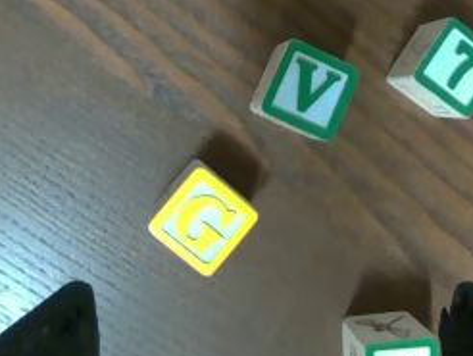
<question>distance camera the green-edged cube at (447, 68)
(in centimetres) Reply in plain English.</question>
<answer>In this image, the depth of the green-edged cube at (447, 68) is roughly 24 cm.</answer>
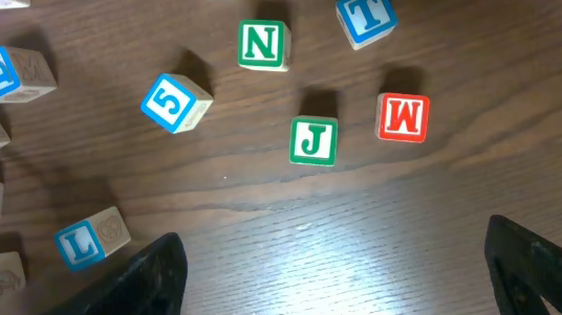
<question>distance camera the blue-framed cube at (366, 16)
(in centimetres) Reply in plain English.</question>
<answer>In this image, the depth of the blue-framed cube at (366, 16) is roughly 21 cm.</answer>
